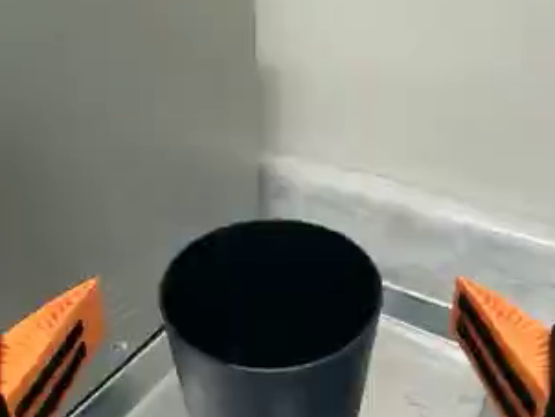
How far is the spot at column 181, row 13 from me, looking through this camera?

26.2 cm.

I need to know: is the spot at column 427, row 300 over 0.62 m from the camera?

No.

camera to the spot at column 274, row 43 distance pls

40.3 cm.

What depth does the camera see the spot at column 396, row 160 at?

39.4 cm.

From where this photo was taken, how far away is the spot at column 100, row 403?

29.6 cm.

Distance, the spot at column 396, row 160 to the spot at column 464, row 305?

23.9 cm.

